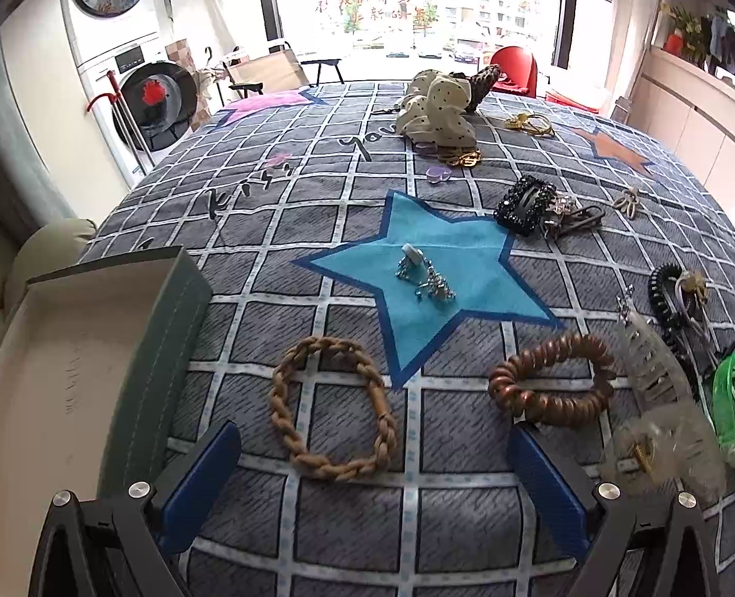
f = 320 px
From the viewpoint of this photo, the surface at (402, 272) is 16.2 centimeters away.
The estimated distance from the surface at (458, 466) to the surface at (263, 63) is 177.6 centimeters.
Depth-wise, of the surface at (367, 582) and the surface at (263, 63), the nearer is the surface at (367, 582).
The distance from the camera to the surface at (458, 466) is 10.2 centimeters.
